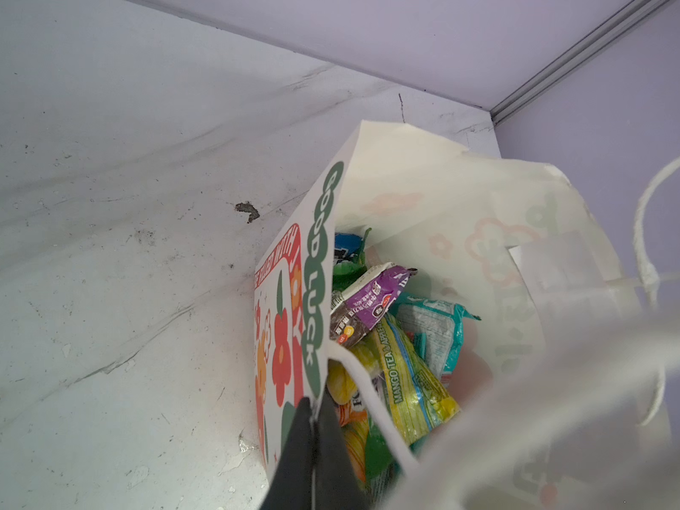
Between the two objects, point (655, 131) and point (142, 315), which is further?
point (655, 131)

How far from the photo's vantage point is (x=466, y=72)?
2.024 feet

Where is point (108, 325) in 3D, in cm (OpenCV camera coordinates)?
(-23.3, 6.7, 27.1)

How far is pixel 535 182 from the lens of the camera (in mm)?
160

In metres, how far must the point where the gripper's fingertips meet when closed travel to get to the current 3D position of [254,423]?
0.267

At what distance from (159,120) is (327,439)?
403 millimetres

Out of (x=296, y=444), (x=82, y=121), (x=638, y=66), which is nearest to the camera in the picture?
(x=296, y=444)

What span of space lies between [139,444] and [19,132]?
322 mm

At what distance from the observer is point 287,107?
0.438 m

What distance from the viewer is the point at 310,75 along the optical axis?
474mm

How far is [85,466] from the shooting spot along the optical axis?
0.789 feet

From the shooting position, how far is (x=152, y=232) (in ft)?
1.014

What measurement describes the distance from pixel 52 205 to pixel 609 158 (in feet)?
2.843

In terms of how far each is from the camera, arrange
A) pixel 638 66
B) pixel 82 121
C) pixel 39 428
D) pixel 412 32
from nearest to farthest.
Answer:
pixel 39 428 → pixel 82 121 → pixel 412 32 → pixel 638 66

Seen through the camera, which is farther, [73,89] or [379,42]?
[379,42]

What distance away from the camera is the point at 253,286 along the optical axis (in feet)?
1.145

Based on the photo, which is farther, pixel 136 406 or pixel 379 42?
pixel 379 42

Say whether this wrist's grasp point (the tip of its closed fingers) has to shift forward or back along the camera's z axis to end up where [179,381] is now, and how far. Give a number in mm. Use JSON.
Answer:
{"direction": "forward", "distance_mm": 195}

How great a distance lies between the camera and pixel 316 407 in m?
0.087

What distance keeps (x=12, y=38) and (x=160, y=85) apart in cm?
14.7

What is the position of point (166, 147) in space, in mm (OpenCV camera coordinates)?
(-216, -125, 338)

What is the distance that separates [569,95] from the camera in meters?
0.631

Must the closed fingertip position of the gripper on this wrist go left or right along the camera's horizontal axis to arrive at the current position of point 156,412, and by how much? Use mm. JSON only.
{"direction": "left", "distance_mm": 175}

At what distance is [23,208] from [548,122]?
899mm

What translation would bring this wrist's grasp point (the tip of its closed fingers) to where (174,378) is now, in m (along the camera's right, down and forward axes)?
(-0.164, 0.071, 0.193)

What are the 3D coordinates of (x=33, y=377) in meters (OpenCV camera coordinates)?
(-0.275, 0.103, 0.236)

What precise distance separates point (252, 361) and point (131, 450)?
13.1 centimetres
